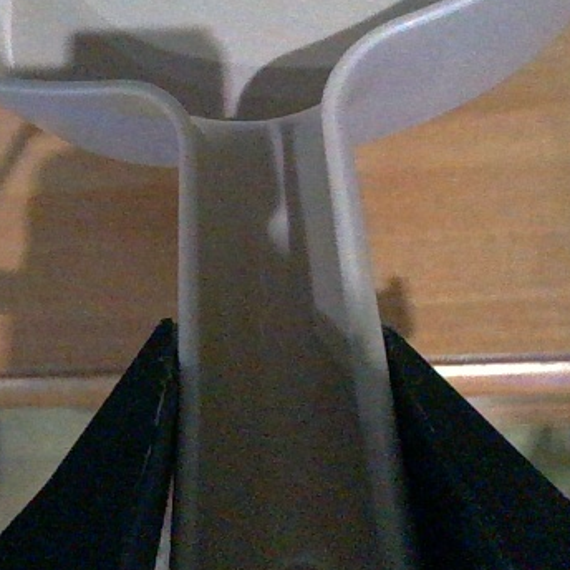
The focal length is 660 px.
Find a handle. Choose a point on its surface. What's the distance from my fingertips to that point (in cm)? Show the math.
Where the fingertips would meet: pixel (282, 324), depth ~ 10.2 cm
Handle: pixel (289, 489), depth ~ 9.1 cm
Forward = object depth - fingertip depth = 9.1 - 10.2 = -1.1 cm
Right of the fingertips ~ 0.0 cm
Down from the fingertips ~ 2.1 cm
Distance = sqrt(forward**2 + right**2 + down**2) = sqrt((-1.1)**2 + 0.0**2 + 2.1**2) = 2.4 cm
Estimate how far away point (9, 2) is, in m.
0.221
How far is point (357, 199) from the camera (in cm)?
9.4
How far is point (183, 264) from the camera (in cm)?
9.7
